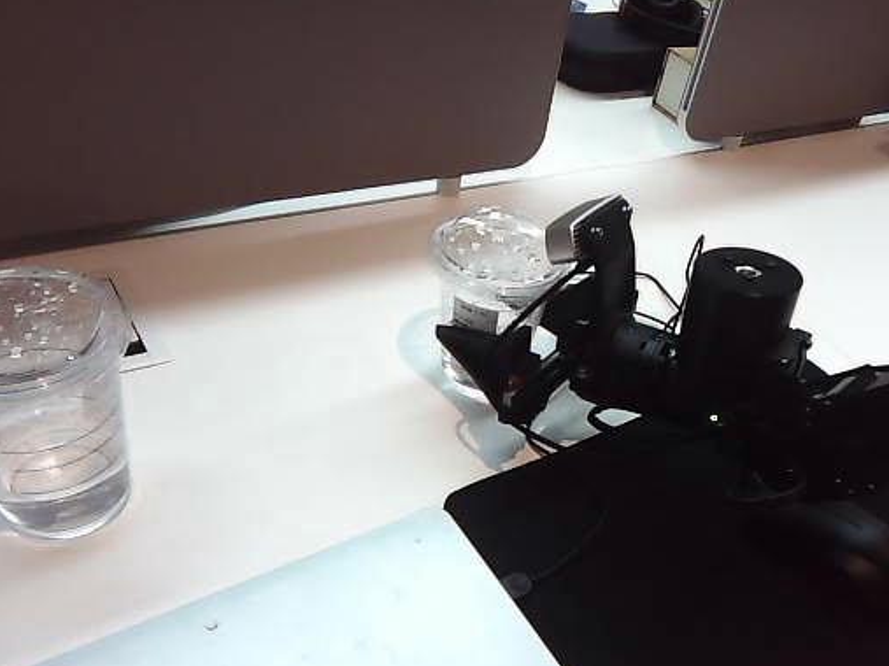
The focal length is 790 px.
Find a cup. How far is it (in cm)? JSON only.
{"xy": [44, 328], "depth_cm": 37.8}
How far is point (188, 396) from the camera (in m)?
0.529
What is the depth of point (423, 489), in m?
0.506
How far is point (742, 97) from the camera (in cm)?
93.7
